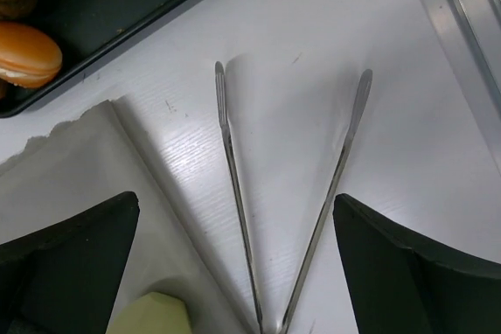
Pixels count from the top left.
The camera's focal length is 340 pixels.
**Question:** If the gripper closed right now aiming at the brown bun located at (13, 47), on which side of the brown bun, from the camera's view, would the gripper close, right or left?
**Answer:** Right.

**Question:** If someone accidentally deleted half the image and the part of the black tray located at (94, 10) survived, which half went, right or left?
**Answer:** Right.

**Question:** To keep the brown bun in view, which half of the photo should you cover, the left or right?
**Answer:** Right.

